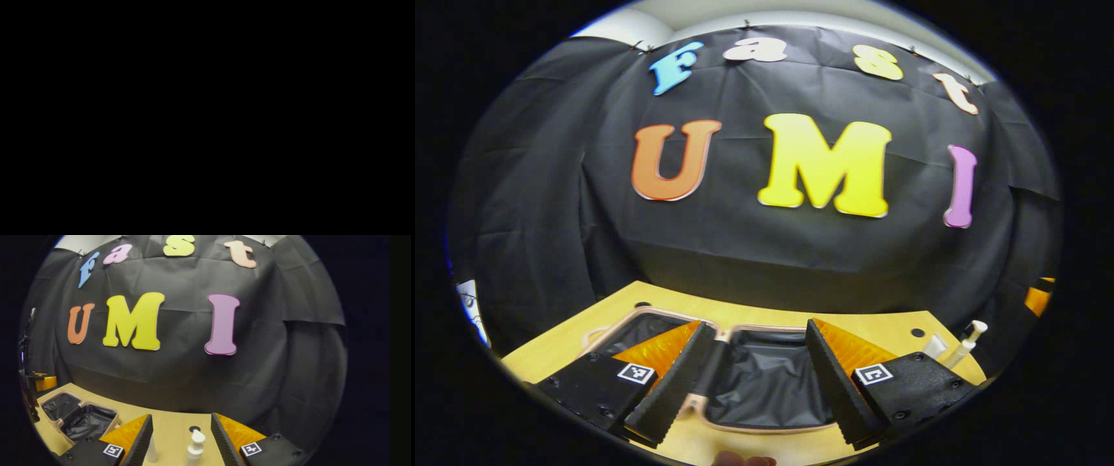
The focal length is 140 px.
Point (107,330) vs the white pump bottle near (193,451), which is nearer the lens?
Answer:
white pump bottle near (193,451)
Work out how far point (184,291) is from the camera's viewpoint. Measure in mm. Leave out the unit.
Answer:
629
I want to know how far point (125,391) is from the camera. Measure in mm. Leave out the unit.
Answer:
652
How far is point (125,391) from the white pump bottle near (193,451) (mm)? Leave out the unit.
Answer:
551
